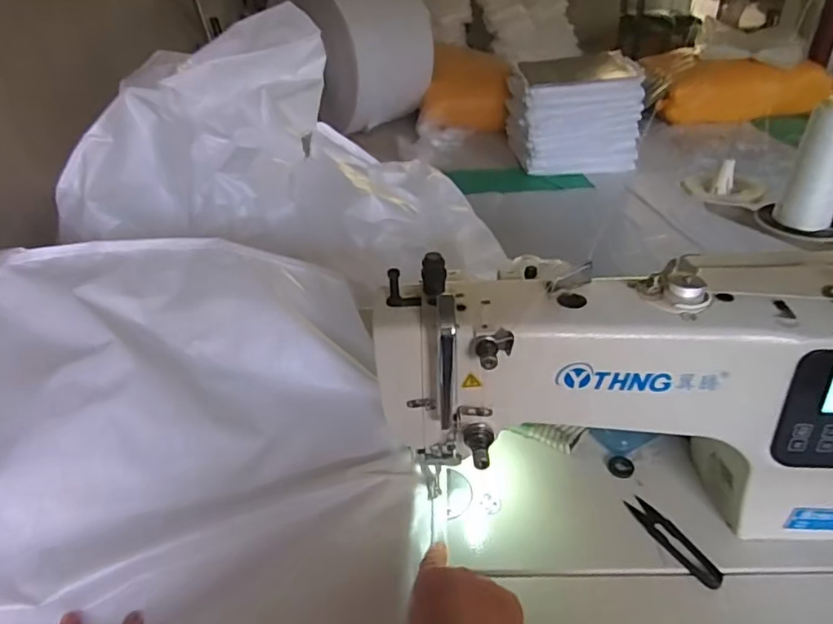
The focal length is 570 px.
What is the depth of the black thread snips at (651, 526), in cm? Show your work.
Edge pixels: (625, 501), (717, 589)
Real size ~ 11.3 cm
Size in the image = sqrt((717 - 625)**2 + (589 - 501)**2) = 127 px
Depth = focal length * real size / size in the image = 570 * 11.3 / 127 = 50.7 cm
